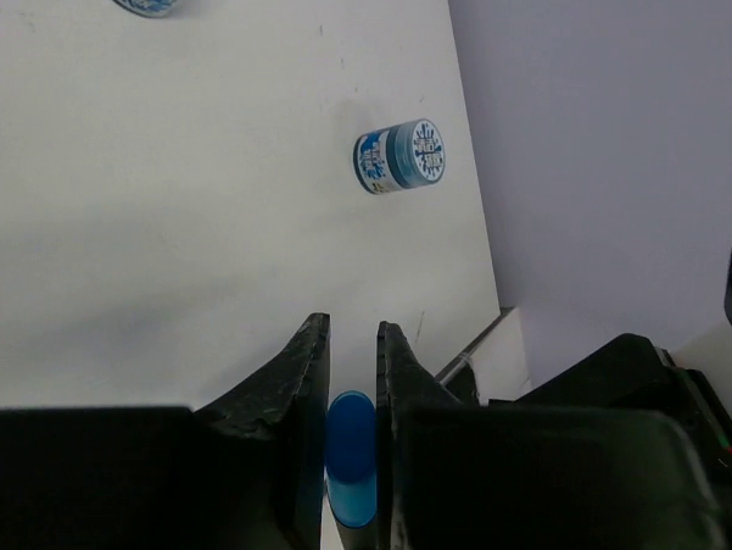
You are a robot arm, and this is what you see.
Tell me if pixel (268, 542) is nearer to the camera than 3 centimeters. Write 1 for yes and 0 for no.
0

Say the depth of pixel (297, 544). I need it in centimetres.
8.1

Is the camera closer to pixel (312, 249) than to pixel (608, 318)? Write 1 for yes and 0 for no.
1

